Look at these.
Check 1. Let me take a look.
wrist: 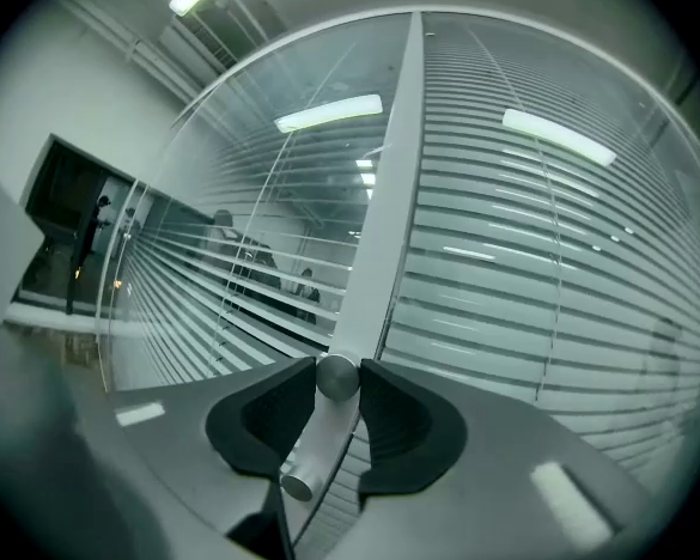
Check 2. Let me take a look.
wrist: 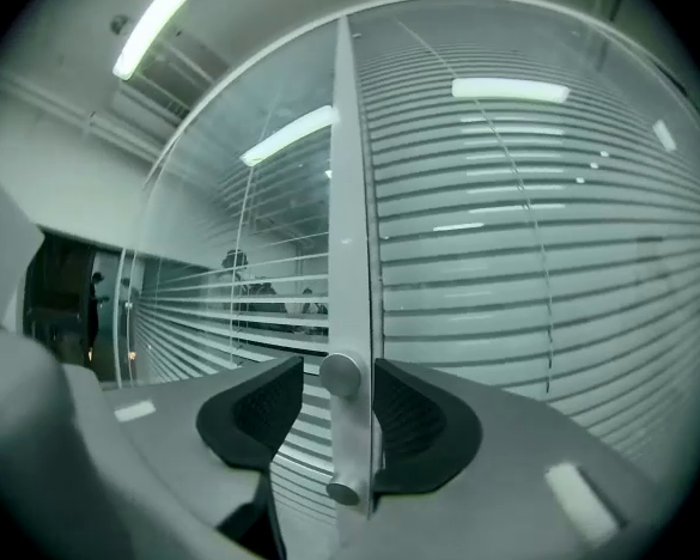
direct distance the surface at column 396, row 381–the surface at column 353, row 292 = 8.1 cm
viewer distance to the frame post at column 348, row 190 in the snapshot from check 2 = 15.9 cm
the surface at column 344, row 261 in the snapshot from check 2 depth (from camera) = 15.0 cm
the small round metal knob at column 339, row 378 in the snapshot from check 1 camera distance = 10.6 cm
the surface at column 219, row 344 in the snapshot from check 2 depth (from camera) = 23.3 cm
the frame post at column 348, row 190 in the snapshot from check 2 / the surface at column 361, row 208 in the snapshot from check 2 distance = 2.6 cm
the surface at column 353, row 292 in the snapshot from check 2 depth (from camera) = 14.3 cm
